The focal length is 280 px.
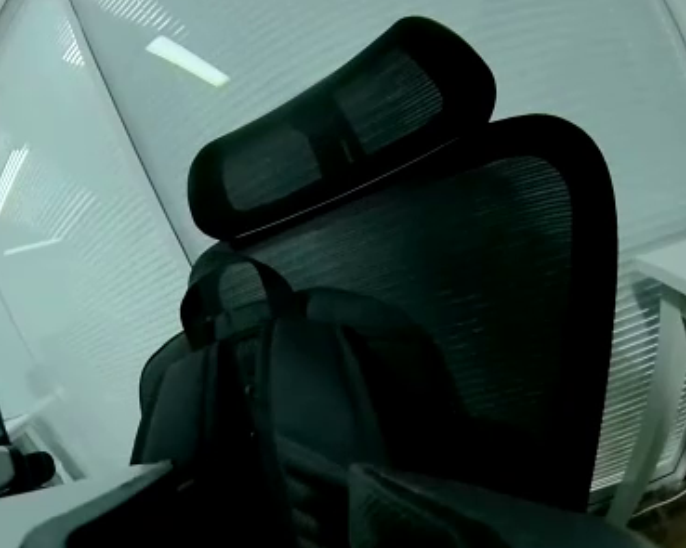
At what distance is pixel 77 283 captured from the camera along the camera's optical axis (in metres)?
0.61

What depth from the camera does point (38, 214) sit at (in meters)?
0.57

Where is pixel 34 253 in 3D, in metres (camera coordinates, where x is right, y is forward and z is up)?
(-1.047, 0.604, 0.130)

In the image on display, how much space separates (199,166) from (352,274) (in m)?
0.25

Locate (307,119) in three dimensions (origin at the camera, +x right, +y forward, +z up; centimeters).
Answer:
(-3.5, 34.1, 19.4)

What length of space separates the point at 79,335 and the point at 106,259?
368 millimetres

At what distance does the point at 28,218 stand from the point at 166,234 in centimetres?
66.2

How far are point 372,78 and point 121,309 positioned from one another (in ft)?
2.54

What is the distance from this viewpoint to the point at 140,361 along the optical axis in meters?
0.64

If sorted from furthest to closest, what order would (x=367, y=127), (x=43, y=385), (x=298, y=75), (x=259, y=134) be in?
1. (x=43, y=385)
2. (x=298, y=75)
3. (x=259, y=134)
4. (x=367, y=127)

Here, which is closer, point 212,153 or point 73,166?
point 212,153

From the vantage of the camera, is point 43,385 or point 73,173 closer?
point 73,173

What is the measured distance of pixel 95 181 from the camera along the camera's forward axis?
53.3cm

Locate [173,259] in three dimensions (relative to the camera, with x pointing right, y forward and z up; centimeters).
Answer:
(-37.8, 56.2, 4.6)

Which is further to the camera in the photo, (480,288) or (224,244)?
(224,244)

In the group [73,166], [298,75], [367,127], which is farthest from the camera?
[73,166]

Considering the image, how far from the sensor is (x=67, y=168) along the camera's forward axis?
1.737 feet

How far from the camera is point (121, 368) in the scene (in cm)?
65.9

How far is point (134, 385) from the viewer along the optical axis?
2.187 ft

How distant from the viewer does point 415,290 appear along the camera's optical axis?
0.34 metres

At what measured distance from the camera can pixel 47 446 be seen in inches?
36.74

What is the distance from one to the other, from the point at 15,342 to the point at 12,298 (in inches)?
12.24

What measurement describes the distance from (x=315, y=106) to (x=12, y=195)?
1.15 meters
